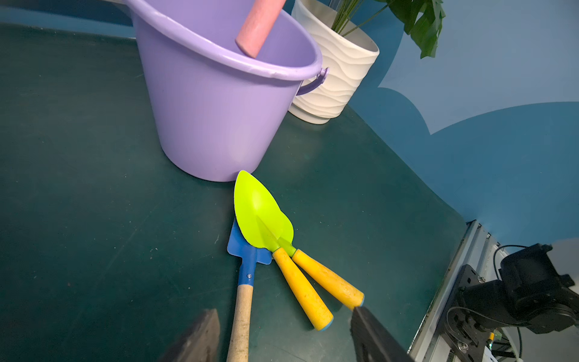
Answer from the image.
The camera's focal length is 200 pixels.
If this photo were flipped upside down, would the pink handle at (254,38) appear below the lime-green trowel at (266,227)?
yes

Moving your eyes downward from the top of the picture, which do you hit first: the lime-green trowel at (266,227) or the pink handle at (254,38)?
the pink handle

